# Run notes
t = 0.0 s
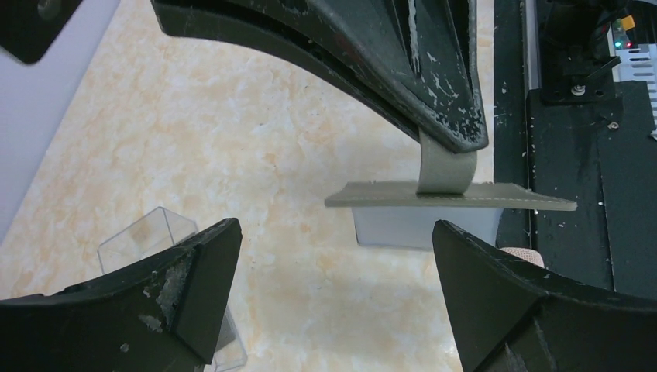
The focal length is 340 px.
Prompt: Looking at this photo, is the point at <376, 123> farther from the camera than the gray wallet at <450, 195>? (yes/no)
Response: Yes

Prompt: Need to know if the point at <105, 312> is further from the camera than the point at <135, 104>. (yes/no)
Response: No

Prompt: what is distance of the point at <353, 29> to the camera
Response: Around 10.0cm

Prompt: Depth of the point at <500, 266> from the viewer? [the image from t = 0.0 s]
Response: Around 9.2cm

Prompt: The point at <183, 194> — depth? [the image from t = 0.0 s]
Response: Around 46.6cm

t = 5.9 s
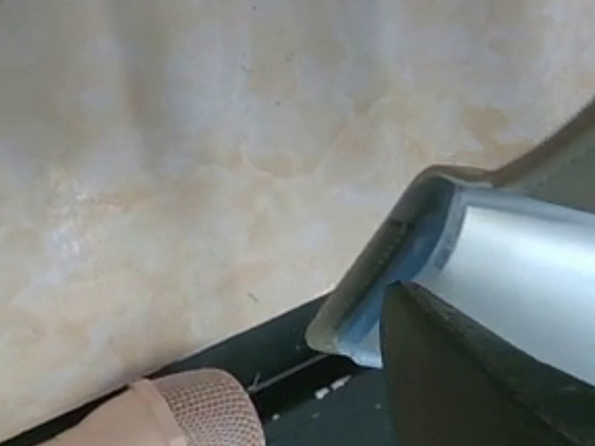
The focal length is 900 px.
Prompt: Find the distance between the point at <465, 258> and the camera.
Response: Around 15.5cm

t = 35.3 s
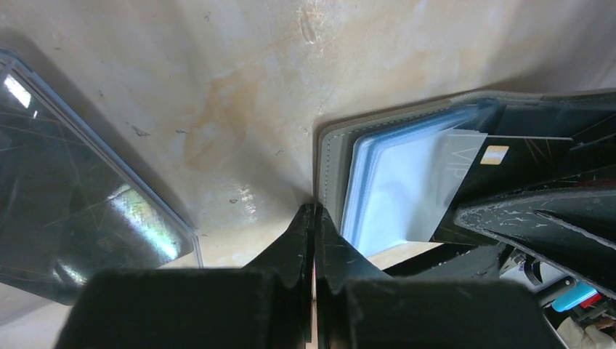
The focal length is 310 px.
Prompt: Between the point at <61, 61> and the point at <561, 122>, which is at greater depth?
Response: The point at <561, 122>

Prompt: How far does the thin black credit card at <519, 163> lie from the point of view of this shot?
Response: Around 14.6cm

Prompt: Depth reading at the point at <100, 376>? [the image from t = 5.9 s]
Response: Around 29.1cm

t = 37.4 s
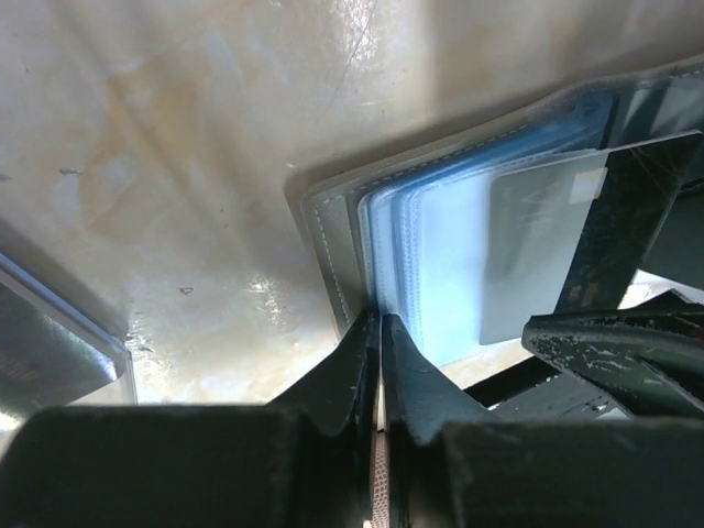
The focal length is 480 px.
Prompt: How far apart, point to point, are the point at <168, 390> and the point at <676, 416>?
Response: Around 13.8cm

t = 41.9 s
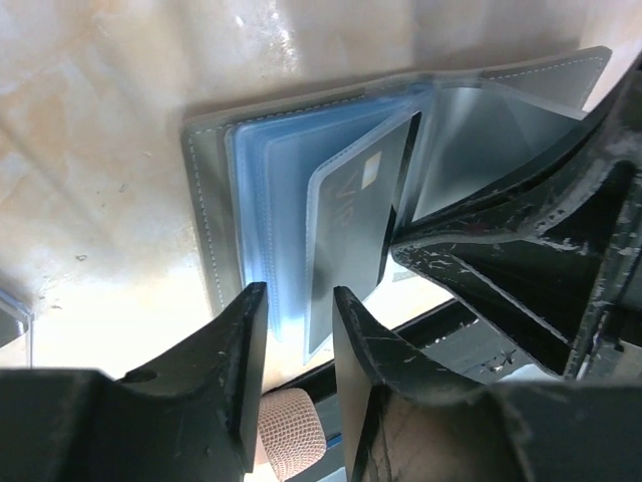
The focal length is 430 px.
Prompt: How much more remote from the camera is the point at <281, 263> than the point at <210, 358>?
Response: Around 7.1cm

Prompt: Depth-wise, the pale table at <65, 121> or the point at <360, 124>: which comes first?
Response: The pale table at <65, 121>

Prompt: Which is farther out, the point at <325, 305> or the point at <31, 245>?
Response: The point at <325, 305>

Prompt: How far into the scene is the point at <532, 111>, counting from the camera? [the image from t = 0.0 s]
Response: Around 38.3cm

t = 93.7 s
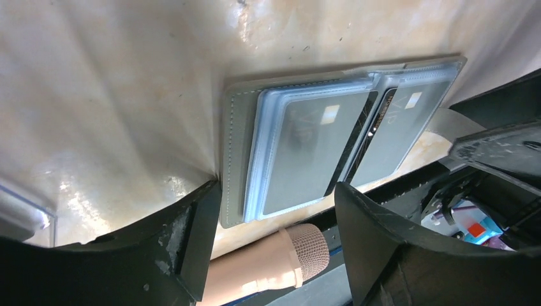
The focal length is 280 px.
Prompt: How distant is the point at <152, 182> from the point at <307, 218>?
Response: Around 14.3cm

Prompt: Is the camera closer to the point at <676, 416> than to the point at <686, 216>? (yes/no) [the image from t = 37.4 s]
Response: Yes

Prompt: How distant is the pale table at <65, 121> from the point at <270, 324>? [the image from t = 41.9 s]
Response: Around 11.4cm

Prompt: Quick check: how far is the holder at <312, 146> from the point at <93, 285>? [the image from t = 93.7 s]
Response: Around 12.0cm

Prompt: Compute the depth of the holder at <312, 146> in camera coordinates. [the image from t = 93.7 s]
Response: Around 15.5cm

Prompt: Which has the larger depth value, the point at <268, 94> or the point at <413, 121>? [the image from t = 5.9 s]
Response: The point at <413, 121>

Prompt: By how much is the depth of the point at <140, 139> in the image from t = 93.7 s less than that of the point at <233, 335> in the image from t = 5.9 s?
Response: 21.1cm

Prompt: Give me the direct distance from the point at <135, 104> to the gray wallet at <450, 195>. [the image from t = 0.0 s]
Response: Around 58.7cm

